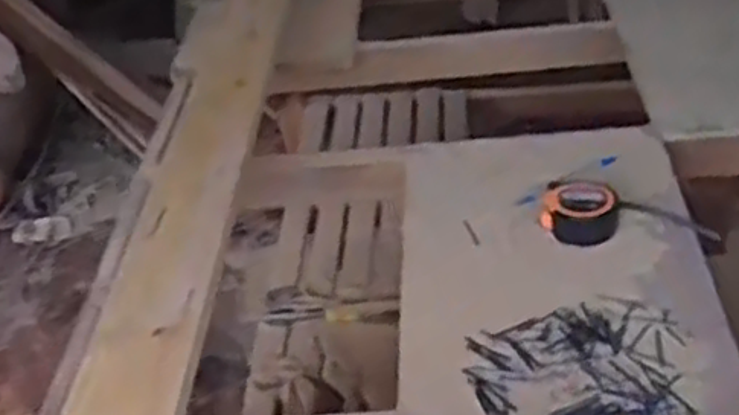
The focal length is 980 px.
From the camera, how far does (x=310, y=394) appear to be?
1.29m

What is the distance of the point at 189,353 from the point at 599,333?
366 millimetres

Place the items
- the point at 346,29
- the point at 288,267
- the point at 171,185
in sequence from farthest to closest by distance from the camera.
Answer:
the point at 288,267, the point at 346,29, the point at 171,185

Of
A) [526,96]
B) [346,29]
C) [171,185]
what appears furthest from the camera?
[526,96]

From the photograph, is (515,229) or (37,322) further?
(37,322)

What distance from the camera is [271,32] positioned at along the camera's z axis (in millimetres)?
1383

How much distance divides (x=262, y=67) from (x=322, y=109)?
79.4cm

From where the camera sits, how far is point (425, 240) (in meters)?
1.04

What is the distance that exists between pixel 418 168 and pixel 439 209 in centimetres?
8.1

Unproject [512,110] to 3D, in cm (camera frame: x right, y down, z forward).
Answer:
(28.6, -19.3, 195.1)

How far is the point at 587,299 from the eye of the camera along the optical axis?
94.0cm

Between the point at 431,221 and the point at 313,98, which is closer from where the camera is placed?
the point at 431,221

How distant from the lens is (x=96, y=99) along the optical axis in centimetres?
267.4

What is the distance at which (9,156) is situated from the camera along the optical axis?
8.573 ft

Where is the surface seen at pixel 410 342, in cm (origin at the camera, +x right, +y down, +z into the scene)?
(3.9, 12.6, 92.0)

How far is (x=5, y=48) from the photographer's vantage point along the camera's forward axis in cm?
245.0

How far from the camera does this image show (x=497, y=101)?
6.462ft

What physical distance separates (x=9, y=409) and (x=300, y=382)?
3.279 feet

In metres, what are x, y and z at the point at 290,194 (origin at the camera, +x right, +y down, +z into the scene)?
(-0.140, -0.023, 1.736)

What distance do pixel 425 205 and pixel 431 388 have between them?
10.73 inches

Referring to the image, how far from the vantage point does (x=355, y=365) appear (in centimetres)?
136.8

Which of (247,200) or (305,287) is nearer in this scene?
(305,287)

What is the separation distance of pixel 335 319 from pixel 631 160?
1.727 feet
